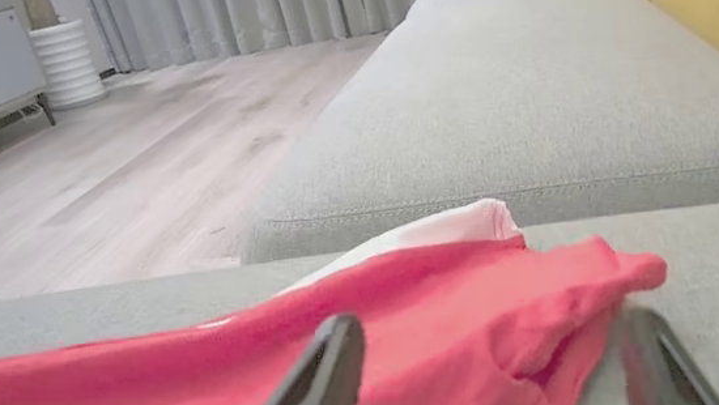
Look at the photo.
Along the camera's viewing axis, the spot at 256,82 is 2989 millimetres out.
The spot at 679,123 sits 546 millimetres from the camera.
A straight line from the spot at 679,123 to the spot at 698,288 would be 319 millimetres long.
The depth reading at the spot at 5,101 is 2788 millimetres.
